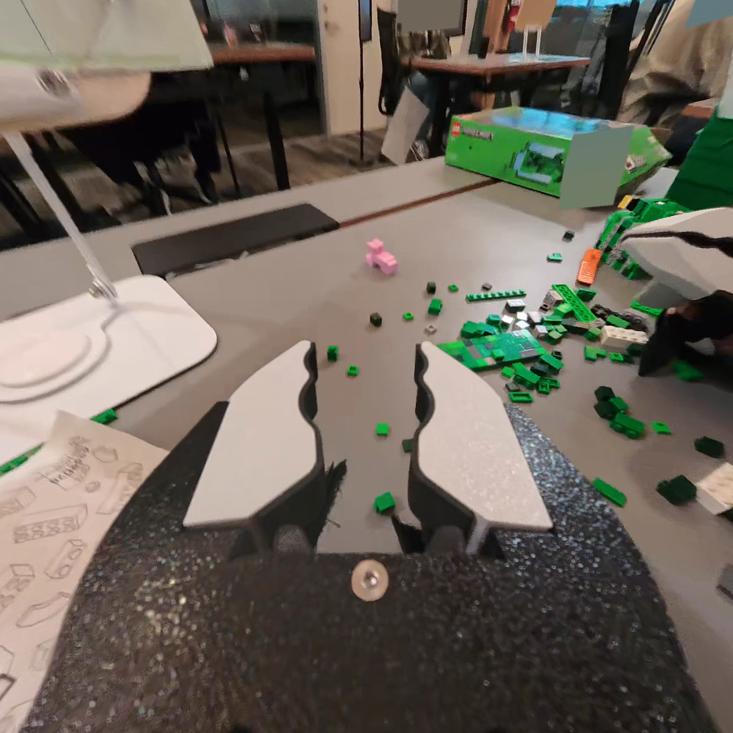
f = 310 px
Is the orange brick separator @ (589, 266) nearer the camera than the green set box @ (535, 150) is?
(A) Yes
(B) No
A
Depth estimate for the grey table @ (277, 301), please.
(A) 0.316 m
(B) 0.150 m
A
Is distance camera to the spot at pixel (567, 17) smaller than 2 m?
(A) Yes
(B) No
B
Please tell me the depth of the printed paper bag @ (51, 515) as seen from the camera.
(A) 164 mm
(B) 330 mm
A
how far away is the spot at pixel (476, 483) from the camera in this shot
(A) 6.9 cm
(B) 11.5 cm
A
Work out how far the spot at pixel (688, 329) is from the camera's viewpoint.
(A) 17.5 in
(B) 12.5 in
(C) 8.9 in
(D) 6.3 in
C
